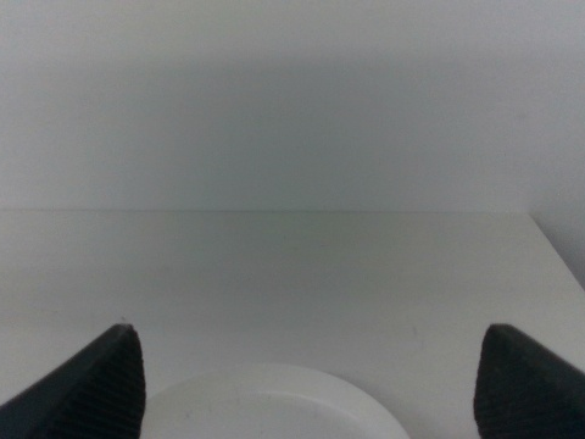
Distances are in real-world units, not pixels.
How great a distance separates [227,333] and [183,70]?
0.308m

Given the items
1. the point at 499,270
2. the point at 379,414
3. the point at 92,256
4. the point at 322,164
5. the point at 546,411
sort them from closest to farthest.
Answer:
the point at 546,411 → the point at 379,414 → the point at 499,270 → the point at 92,256 → the point at 322,164

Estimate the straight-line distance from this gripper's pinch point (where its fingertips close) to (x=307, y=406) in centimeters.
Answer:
25.9

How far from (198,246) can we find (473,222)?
311mm

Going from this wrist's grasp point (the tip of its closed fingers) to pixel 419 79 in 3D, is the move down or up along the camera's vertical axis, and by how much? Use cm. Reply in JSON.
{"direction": "up", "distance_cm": 18.1}

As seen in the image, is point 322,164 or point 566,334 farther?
point 322,164

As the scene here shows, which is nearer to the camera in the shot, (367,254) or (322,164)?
(367,254)

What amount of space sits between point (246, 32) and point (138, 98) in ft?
0.473

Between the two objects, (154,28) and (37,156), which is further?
(37,156)

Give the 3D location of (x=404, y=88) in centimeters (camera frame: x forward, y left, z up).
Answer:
(59.7, -11.9, 14.0)

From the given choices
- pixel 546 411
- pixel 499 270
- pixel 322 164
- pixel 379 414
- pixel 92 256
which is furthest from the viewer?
pixel 322 164

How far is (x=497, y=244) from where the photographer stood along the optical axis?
1.914 ft

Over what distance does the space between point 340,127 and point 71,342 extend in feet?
1.169

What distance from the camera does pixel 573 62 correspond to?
0.577 metres

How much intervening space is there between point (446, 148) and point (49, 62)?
45.2 cm

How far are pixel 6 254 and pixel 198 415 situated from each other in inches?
13.47

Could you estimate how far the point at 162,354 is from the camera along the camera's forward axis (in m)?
0.420

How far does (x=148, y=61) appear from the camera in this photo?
60.1 centimetres

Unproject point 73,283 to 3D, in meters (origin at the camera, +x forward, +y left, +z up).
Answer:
(0.520, 0.209, -0.061)

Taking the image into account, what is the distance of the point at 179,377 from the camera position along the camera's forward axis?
394mm

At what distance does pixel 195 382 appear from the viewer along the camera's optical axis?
0.371 m

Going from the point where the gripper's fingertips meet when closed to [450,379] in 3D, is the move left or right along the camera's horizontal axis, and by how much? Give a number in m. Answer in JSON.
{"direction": "right", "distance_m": 0.107}

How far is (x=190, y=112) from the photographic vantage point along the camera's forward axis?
62.1 centimetres

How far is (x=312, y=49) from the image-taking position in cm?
58.6

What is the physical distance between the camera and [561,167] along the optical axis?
2.036 ft

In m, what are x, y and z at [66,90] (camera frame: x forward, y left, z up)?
(0.620, 0.257, 0.146)

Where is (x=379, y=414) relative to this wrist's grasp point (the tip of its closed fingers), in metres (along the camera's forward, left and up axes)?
(0.222, -0.050, -0.087)
